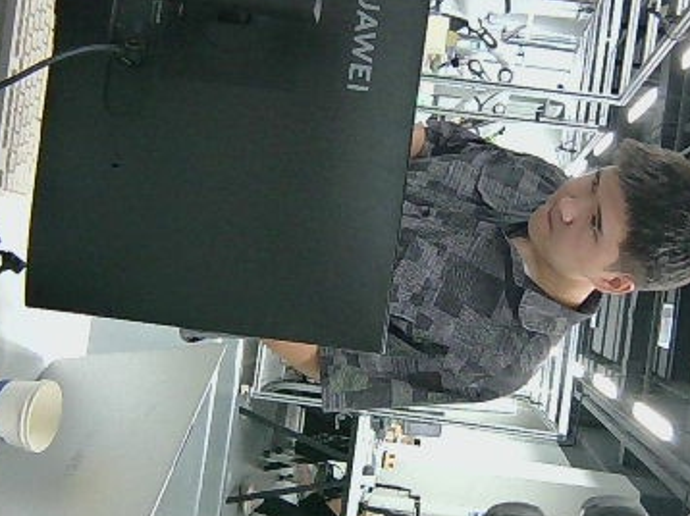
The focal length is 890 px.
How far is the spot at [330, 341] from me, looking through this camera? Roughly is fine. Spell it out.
Seventy-seven centimetres.
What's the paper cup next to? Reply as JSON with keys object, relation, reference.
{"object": "paper cup", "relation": "next to", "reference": "flat silver-grey panel"}
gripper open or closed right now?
can't tell, no gripper in view
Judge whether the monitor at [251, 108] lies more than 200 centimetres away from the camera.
No.
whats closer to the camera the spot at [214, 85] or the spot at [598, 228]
The spot at [214, 85].
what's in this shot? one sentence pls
A sideways view of a young man in a dark patterned shirt behind the back of a black Huawei monitor, in a bright workspace with metal frames and ceiling lights.
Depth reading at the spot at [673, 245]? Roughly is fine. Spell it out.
Ninety-eight centimetres.
